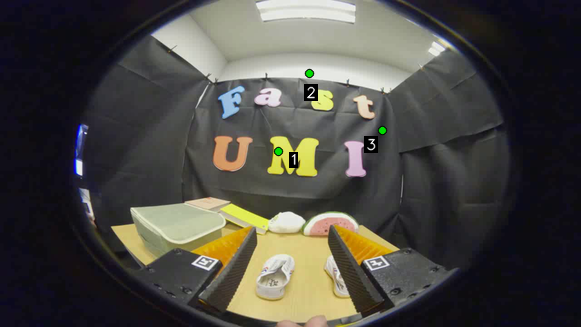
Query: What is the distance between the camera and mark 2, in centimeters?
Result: 124.1
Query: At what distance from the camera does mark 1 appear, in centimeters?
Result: 105.9
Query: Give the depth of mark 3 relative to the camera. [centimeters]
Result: 106.2
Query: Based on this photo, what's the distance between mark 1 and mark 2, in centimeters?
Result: 104.9
